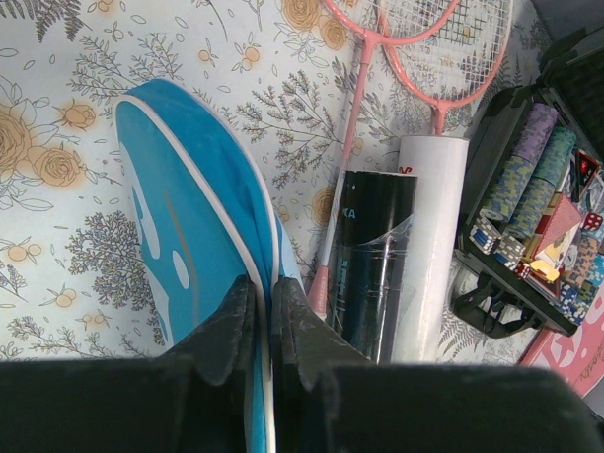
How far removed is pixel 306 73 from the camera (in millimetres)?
386

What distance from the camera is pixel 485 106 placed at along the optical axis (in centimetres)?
52.7

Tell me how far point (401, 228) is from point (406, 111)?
0.467 ft

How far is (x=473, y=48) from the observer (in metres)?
0.493

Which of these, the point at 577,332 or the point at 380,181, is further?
the point at 577,332

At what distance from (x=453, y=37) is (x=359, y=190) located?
0.225m

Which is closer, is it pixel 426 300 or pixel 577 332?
pixel 426 300

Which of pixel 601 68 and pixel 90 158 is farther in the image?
pixel 601 68

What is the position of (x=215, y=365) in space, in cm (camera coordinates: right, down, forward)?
(-1.5, 2.4, 7.2)

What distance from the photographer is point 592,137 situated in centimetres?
55.2

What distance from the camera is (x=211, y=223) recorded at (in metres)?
0.149

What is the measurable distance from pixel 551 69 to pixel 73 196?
0.498 m

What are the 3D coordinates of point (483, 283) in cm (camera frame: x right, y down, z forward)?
(21.5, 6.9, 51.8)

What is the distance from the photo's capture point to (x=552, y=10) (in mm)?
551

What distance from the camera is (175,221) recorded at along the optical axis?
6.77 inches

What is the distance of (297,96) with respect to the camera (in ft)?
1.261

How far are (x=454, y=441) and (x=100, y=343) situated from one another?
0.351m

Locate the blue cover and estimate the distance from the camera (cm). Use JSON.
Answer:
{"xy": [182, 208], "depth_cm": 16.5}
